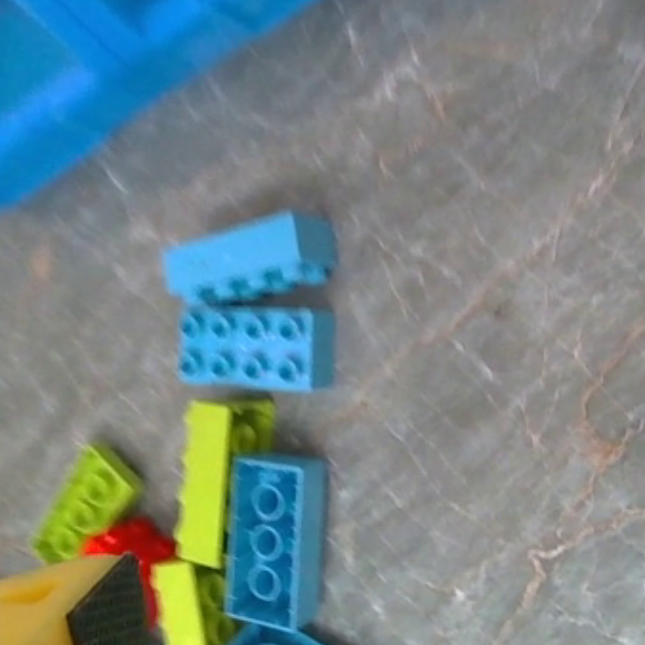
[INFO] width (the light blue studded plastic brick at (249, 348)): 32 millimeters
[INFO] distance camera to the small yellow-green studded brick at (102, 491): 345 millimeters
